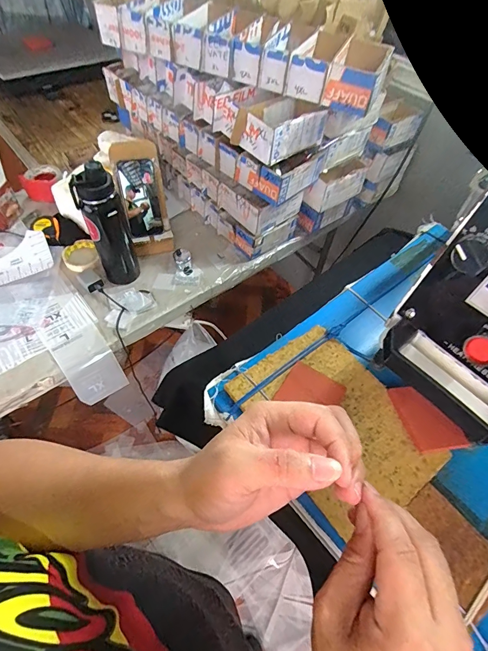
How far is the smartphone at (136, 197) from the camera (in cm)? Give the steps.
Edges: (133, 160), (145, 237)
Physical span across the line of sight: about 17.6 cm
Span in the image = sqrt((145 - 133)^2 + (237 - 160)^2) = 78 px
Focal length: about 360 px
Depth = focal length * physical span / span in the image = 360 * 17.6 / 78 = 81.2 cm
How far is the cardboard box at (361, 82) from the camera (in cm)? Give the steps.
Edges: (366, 39), (345, 112)
Physical span across the line of sight: about 15.3 cm
Span in the image = sqrt((366 - 345)^2 + (112 - 39)^2) = 76 px
Depth = focal length * physical span / span in the image = 360 * 15.3 / 76 = 72.5 cm
